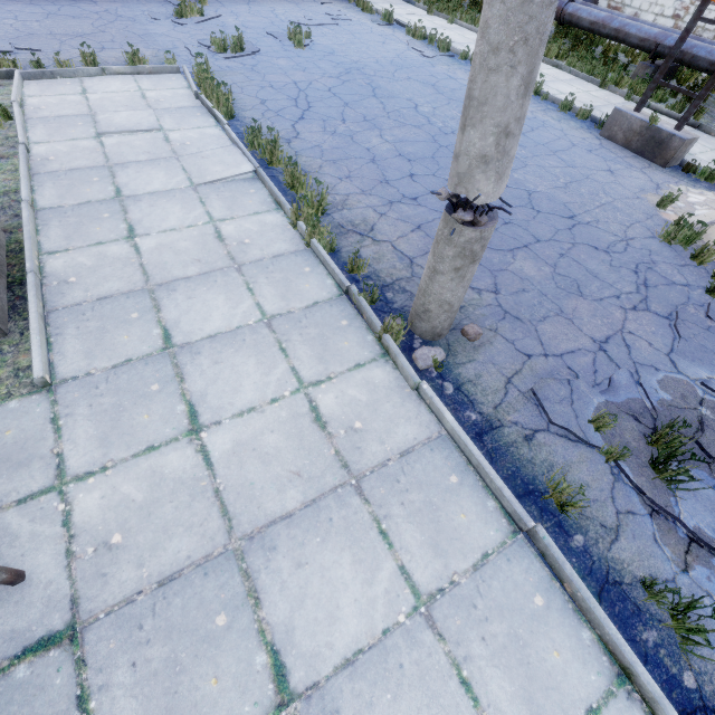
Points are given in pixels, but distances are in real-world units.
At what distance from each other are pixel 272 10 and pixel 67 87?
9546 millimetres

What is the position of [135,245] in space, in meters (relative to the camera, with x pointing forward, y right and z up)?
(4.48, -2.78, 1.41)

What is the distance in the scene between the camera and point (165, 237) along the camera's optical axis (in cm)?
463

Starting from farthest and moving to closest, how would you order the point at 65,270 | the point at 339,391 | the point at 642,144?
the point at 642,144 → the point at 65,270 → the point at 339,391

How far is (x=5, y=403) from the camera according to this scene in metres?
3.07

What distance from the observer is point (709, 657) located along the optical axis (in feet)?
8.25

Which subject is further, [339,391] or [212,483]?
[339,391]

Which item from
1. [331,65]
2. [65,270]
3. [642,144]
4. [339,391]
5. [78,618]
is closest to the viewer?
[78,618]

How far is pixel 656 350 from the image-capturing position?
4344 mm

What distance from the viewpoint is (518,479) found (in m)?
3.16

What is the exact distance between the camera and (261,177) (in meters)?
5.59

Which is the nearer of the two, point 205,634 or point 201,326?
point 205,634

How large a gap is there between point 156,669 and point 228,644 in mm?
416

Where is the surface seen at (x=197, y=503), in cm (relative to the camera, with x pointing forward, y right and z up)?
(276, -124, -113)

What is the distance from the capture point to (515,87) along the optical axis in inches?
91.7

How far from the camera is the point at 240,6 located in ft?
41.8

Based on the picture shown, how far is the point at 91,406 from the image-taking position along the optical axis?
3143 millimetres

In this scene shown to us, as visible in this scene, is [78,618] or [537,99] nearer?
[78,618]

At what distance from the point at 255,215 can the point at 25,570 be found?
4.49 m

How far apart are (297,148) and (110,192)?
126 inches

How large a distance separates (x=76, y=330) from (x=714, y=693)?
19.5 feet

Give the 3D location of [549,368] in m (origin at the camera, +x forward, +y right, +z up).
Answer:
(3.98, 2.14, -0.12)

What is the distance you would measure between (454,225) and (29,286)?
4276 millimetres
